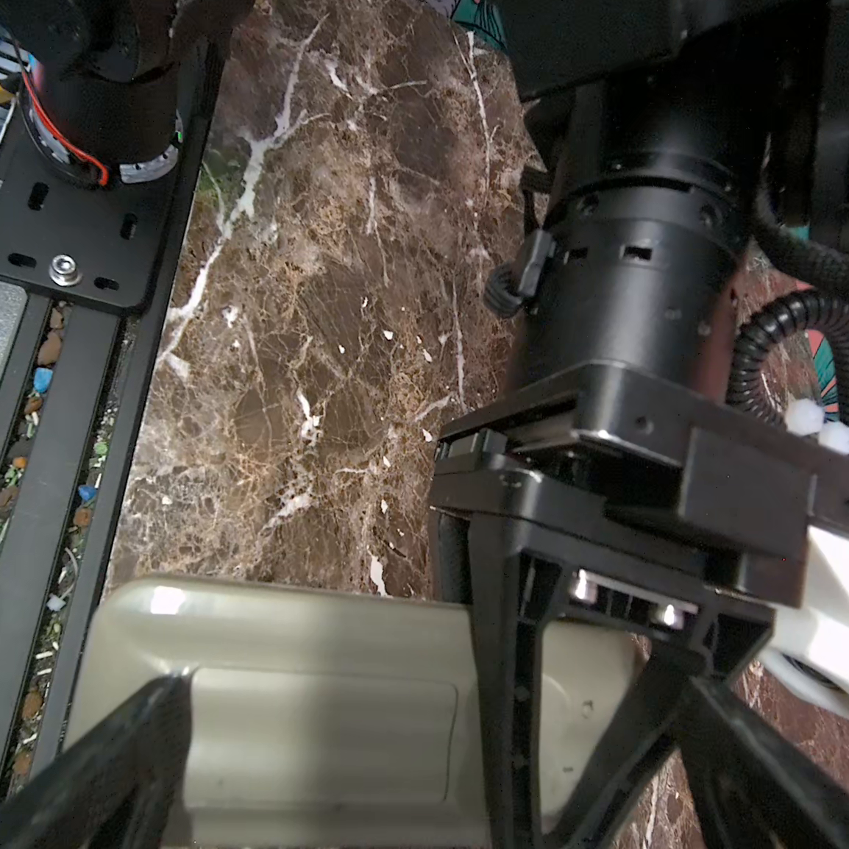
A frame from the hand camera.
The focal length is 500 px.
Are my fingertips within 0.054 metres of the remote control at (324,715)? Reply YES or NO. YES
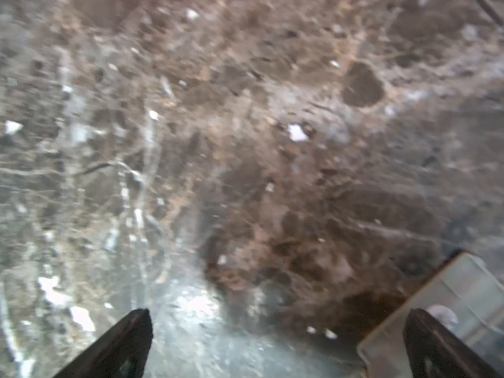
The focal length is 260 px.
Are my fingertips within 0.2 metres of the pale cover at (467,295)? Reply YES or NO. YES
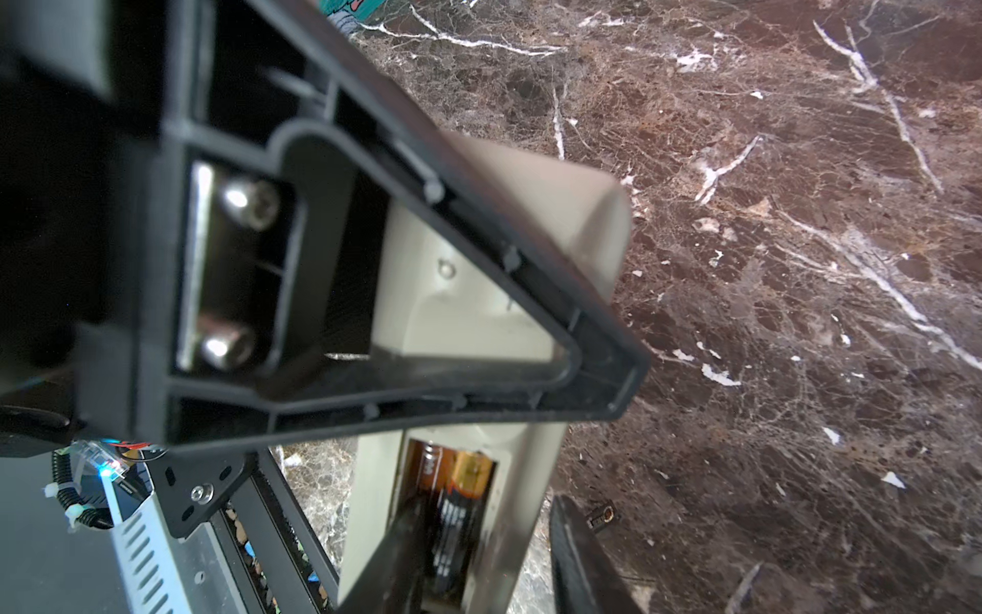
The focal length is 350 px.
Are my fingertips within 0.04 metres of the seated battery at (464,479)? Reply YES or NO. YES
